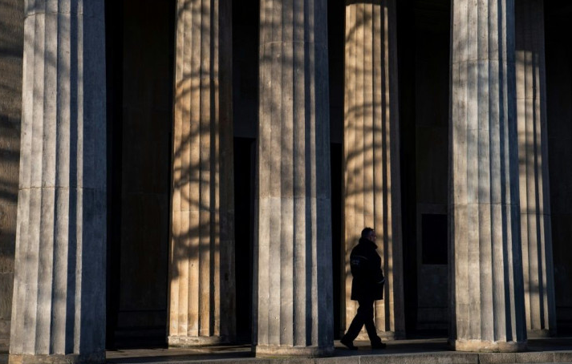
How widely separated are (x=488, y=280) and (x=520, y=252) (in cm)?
95

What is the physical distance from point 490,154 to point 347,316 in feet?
19.5

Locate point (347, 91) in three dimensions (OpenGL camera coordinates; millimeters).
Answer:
(1520, 2241, -24764)

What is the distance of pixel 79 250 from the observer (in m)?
16.3

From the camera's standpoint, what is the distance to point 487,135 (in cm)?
2003

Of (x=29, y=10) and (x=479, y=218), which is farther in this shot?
(x=479, y=218)

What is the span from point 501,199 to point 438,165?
36.3 ft

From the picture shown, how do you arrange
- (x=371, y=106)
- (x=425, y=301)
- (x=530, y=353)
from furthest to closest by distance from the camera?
1. (x=425, y=301)
2. (x=371, y=106)
3. (x=530, y=353)

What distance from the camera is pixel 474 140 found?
20076mm

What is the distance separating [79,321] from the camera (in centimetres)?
1611

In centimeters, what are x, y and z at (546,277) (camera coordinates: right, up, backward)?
(680, -248, -2625)

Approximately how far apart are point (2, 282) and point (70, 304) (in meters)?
4.09

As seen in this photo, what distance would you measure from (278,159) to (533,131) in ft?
33.9

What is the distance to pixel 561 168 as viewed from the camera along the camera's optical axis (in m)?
32.4

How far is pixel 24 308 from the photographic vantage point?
1605cm

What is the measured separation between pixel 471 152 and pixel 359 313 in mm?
3905

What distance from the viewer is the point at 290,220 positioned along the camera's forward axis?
1822 cm

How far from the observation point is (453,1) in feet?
68.4

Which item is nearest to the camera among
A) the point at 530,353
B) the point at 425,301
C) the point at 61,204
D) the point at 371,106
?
the point at 61,204

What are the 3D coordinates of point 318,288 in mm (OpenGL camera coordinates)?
(597, -1928, -18251)

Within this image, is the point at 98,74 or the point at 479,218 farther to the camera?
the point at 479,218

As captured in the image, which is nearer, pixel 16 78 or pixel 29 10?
pixel 29 10

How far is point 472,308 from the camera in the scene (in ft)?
64.9
